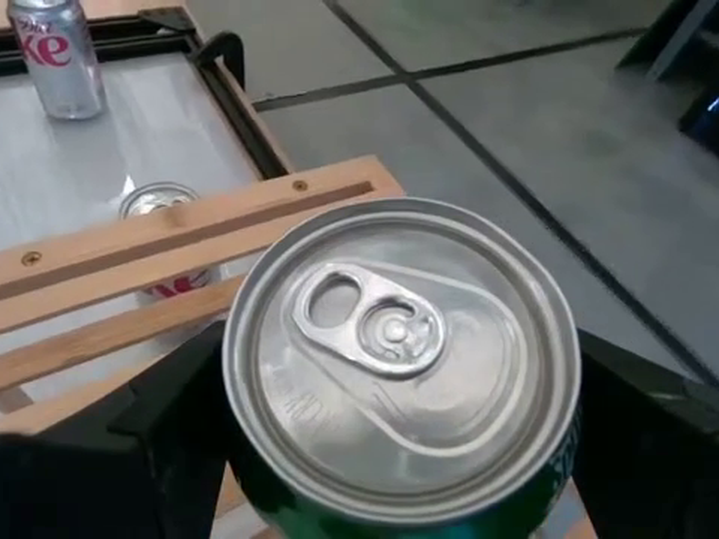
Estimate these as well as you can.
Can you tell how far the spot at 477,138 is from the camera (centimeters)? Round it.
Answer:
201 centimeters
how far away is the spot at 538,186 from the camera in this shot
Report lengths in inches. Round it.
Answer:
74 inches
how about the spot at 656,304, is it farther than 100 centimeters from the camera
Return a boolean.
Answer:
true
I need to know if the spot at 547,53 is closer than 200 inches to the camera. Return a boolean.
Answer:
true
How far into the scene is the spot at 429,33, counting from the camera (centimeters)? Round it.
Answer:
250 centimeters
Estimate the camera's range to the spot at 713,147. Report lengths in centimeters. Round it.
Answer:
217 centimeters
